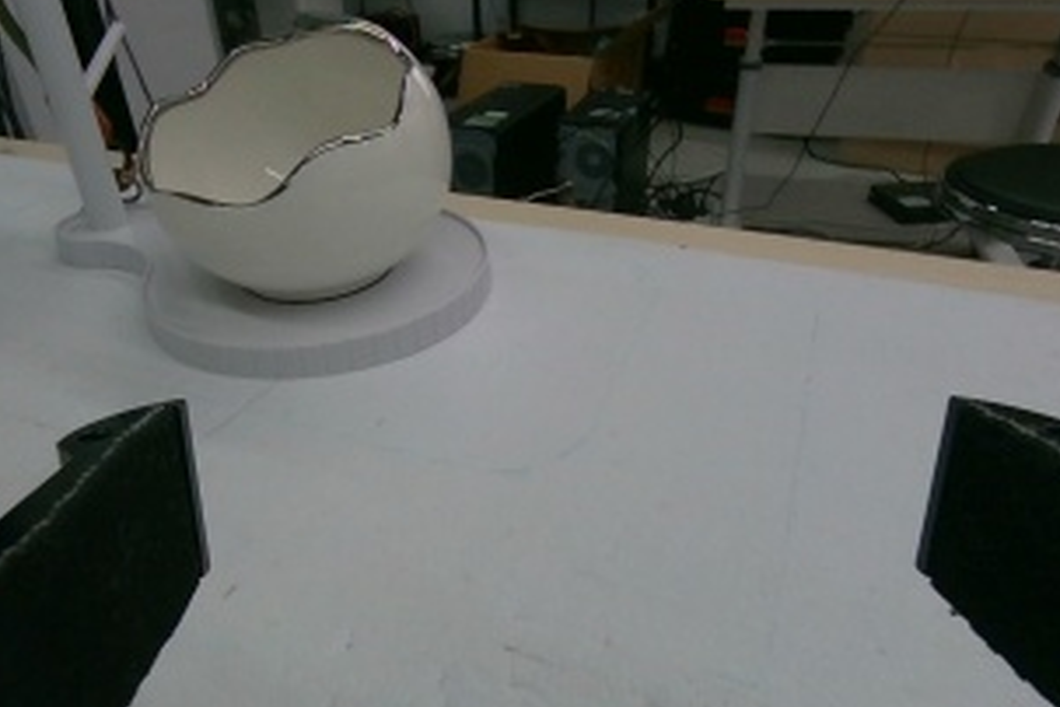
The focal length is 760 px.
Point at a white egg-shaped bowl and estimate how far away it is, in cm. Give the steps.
Location: (323, 211)
Edges: (183, 251), (423, 82)
Span in pixels = √((423 − 183)² + (251 − 82)²) = 294 px
Real span ≈ 12.0 cm
Distance = focal length × real span ÷ span in pixels = 760 × 12.0 ÷ 294 = 31.0 cm
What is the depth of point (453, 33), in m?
3.00
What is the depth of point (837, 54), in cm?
200.6
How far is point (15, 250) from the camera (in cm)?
43.6
